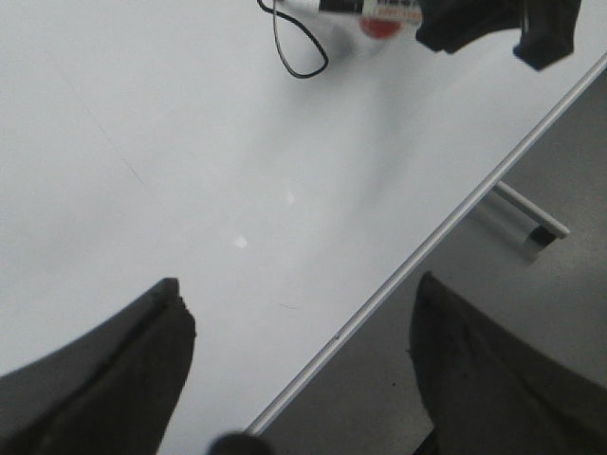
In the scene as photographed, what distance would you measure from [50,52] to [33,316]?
0.489 ft

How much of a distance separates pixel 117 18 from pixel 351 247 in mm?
257

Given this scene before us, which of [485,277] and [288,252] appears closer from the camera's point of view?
[288,252]

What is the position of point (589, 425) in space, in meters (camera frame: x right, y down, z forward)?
(0.038, 0.029, 0.061)

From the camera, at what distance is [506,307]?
1143 millimetres

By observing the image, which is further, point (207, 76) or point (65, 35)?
point (207, 76)

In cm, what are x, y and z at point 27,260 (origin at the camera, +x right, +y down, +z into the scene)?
(-15.5, 3.0, 26.3)

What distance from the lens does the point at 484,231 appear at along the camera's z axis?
1.232 m

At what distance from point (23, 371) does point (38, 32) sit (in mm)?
215

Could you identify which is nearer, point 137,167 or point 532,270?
point 137,167

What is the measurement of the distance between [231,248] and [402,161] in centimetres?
17.7

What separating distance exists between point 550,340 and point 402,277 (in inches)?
32.76

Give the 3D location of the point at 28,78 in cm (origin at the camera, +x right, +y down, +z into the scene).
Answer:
(-13.9, -6.5, 23.7)

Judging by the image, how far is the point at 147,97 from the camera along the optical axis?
27.4 centimetres

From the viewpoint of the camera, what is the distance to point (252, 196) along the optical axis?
0.338m

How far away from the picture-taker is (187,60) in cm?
28.2

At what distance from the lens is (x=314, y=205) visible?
1.230ft

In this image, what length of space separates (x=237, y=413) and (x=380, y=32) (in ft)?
1.069

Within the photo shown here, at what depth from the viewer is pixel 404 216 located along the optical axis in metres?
0.446

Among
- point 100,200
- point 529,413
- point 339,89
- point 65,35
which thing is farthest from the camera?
point 339,89

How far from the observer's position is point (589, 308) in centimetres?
113.6

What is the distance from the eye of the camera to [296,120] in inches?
13.43

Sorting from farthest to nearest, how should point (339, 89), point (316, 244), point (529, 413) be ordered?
point (316, 244)
point (339, 89)
point (529, 413)
